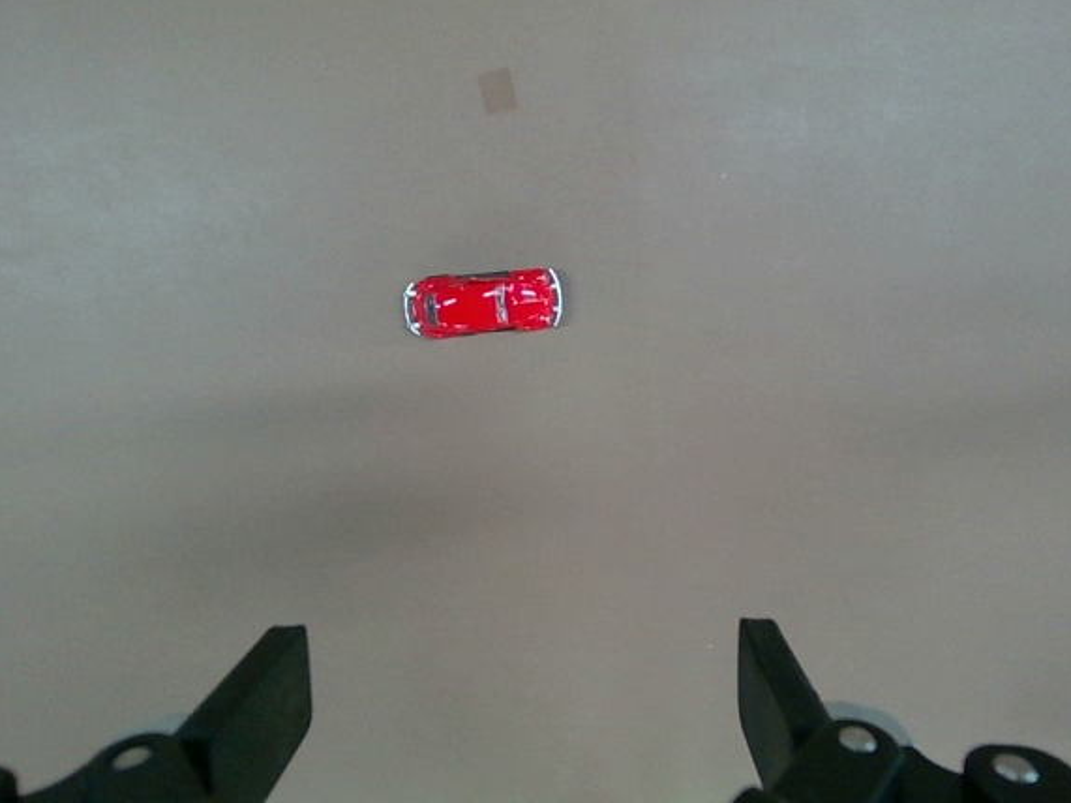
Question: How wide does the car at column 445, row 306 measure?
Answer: about 4.0 centimeters

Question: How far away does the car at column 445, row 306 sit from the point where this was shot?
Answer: about 52.2 centimeters

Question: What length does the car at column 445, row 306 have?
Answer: about 11.8 centimeters

